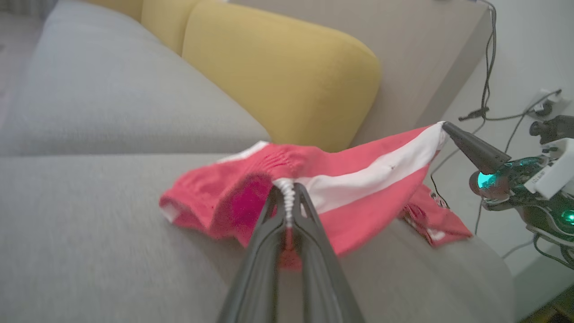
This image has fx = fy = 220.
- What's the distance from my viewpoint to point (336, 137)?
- 76.0 cm
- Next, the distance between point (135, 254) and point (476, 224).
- 106.0 cm
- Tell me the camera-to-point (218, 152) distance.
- 53.4 cm
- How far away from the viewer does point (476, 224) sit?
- 80.5 cm
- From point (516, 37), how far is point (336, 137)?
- 70.1 cm
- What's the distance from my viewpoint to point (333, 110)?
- 66.8 cm
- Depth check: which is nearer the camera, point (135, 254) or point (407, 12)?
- point (135, 254)
